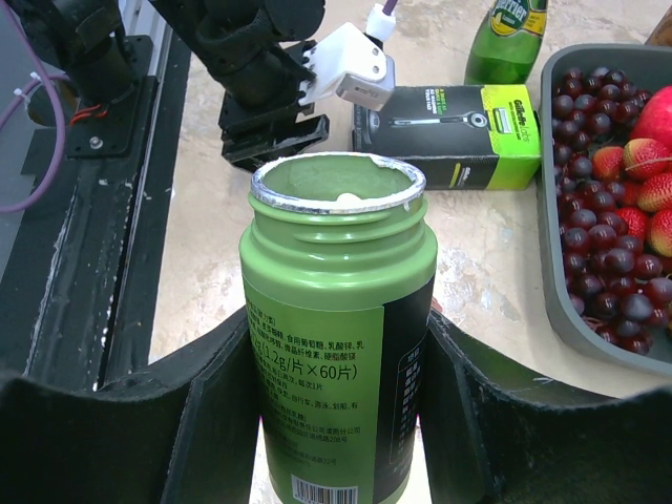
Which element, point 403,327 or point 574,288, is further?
point 574,288

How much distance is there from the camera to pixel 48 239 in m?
0.413

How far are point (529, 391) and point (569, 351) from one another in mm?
337

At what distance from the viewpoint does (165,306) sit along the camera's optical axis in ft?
1.270

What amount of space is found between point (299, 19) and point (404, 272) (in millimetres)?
220

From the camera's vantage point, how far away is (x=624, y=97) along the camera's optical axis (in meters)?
0.429

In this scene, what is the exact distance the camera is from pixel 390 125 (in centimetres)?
41.0

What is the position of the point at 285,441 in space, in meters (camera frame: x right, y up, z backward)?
(-0.016, -0.049, -0.111)

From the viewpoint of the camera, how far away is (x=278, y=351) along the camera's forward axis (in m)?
0.096

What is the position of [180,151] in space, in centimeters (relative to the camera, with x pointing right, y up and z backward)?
(-18.7, 12.2, -46.8)

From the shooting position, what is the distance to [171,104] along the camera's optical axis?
50.1 centimetres

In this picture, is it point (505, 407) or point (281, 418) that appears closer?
point (505, 407)

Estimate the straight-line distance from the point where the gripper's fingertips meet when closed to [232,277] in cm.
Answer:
27.1

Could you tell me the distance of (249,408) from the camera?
113mm

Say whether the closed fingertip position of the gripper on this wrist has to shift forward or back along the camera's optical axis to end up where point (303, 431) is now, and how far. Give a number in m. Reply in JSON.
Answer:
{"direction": "back", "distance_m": 0.045}

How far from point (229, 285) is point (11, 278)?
212 mm

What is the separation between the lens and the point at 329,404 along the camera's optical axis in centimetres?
9.8

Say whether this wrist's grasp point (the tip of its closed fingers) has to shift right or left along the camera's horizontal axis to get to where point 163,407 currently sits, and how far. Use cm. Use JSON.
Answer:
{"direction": "left", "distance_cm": 2.4}

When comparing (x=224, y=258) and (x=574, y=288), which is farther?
(x=224, y=258)

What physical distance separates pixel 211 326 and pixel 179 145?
224 millimetres

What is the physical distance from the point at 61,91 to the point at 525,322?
0.580 metres

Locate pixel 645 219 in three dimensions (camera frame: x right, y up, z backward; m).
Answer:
(0.274, 0.035, -0.372)

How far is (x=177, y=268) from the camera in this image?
0.404m

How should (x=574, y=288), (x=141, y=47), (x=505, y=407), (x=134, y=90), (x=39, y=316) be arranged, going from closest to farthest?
(x=505, y=407) → (x=574, y=288) → (x=39, y=316) → (x=134, y=90) → (x=141, y=47)

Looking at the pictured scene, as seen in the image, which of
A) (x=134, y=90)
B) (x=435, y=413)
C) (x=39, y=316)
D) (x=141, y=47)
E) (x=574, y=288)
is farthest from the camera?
(x=141, y=47)

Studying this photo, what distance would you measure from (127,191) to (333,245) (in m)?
0.433

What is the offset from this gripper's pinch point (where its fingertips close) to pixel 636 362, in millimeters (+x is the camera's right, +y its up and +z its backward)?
(212, -57, -144)
